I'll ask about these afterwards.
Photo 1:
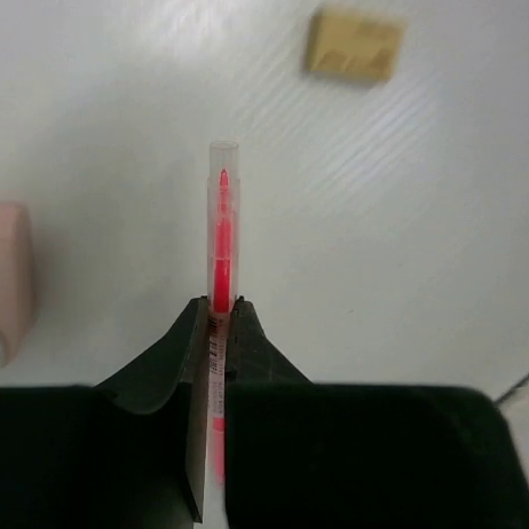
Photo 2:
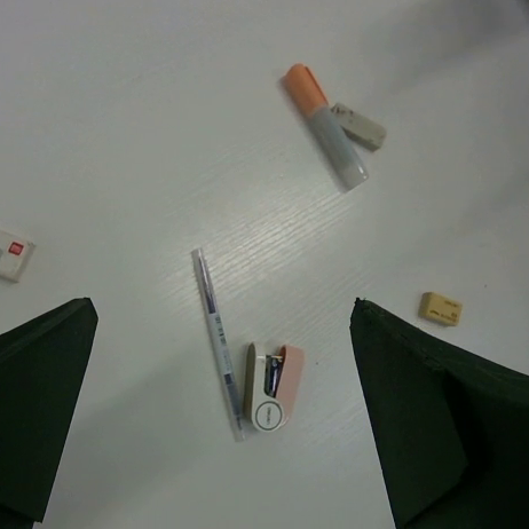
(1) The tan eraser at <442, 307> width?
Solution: 25 millimeters
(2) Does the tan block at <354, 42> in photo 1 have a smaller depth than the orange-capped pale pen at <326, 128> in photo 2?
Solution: yes
